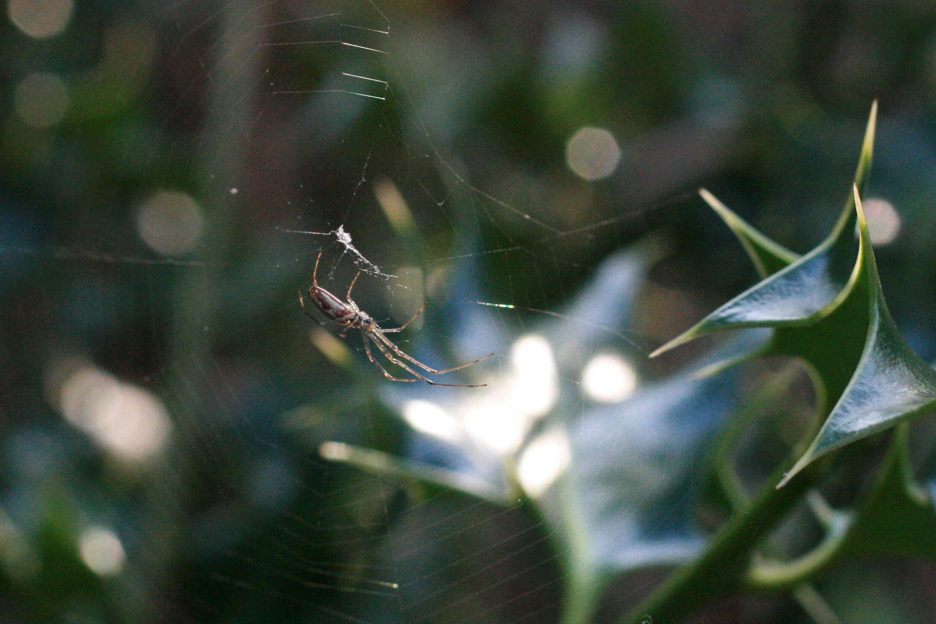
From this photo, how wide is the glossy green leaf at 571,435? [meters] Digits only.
0.040
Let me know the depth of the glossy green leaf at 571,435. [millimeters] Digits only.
217
